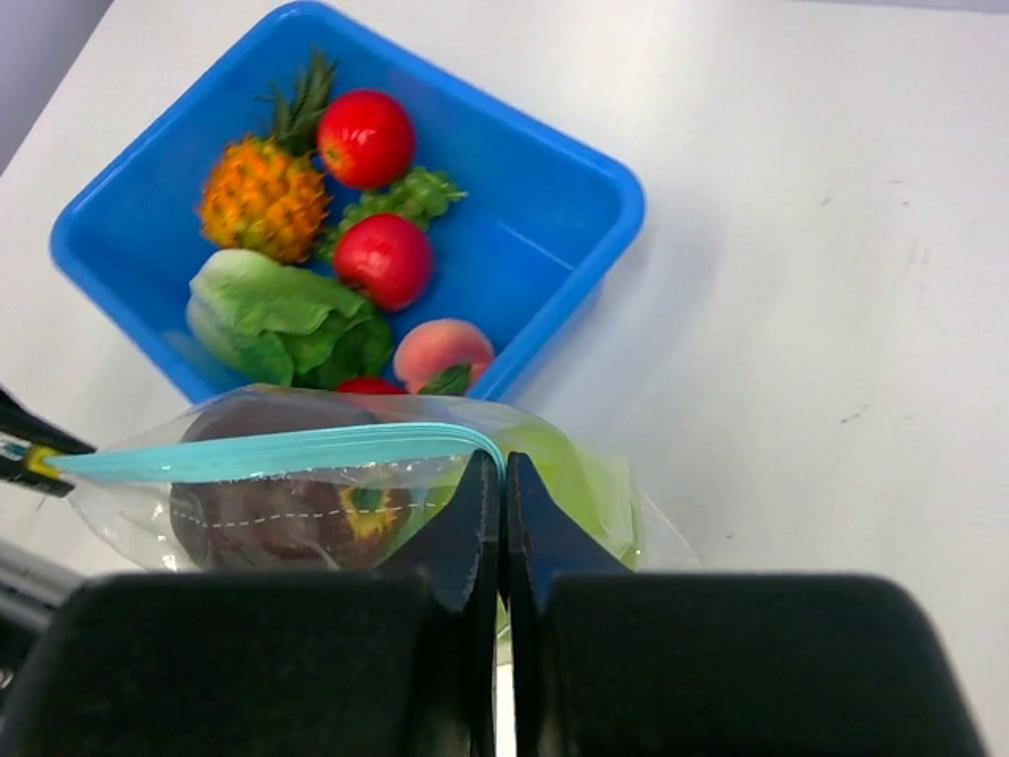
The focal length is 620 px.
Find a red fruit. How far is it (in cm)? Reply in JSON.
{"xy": [366, 137], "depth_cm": 50.9}
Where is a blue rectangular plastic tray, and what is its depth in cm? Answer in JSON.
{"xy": [552, 212], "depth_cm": 49.3}
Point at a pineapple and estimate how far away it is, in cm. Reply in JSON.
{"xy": [264, 204], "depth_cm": 50.7}
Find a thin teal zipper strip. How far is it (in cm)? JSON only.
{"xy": [264, 456], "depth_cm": 16.2}
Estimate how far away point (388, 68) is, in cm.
49.6
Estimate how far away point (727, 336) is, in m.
0.492
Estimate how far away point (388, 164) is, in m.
0.525
